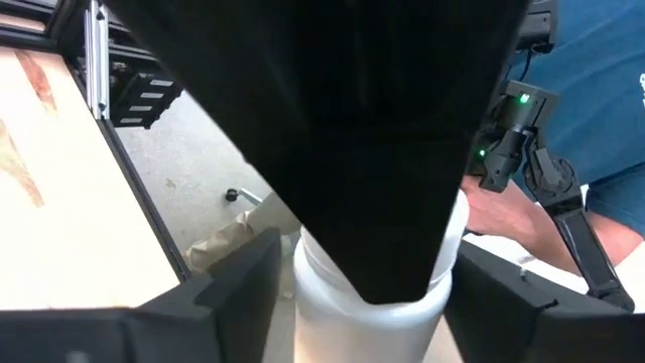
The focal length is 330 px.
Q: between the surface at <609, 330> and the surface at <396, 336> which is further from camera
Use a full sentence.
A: Looking at the surface at <609, 330> and the surface at <396, 336>, the one further back is the surface at <396, 336>.
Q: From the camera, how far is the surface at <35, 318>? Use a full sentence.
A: In this image, the depth of the surface at <35, 318> is roughly 3.5 cm.
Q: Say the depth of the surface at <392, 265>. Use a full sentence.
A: In this image, the depth of the surface at <392, 265> is roughly 6.7 cm.
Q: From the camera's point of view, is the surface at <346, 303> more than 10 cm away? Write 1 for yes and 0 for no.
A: 0
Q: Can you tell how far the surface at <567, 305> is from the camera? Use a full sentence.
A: In camera coordinates, the surface at <567, 305> has a depth of 5.9 cm.
